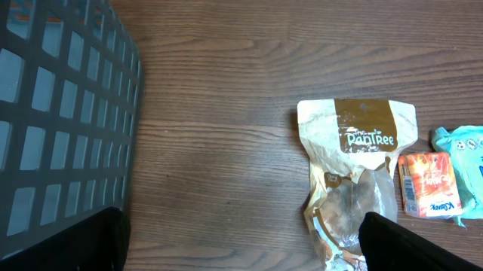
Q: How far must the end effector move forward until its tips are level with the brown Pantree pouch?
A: 177 millimeters.
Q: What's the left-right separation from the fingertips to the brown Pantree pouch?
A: Right: 130 millimeters.
